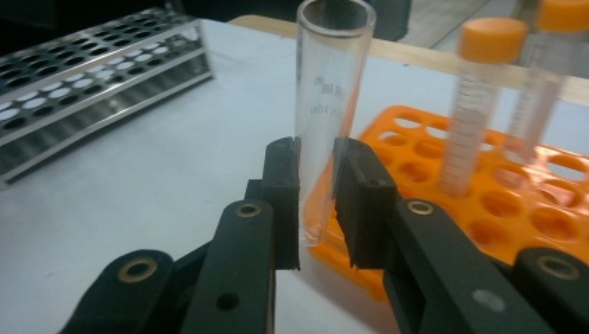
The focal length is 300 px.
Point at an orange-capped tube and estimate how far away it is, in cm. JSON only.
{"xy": [493, 36], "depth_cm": 10.8}
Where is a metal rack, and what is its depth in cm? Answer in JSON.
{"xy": [81, 80], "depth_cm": 29.8}
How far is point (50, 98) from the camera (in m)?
0.284
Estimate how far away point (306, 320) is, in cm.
16.7
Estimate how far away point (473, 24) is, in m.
0.115
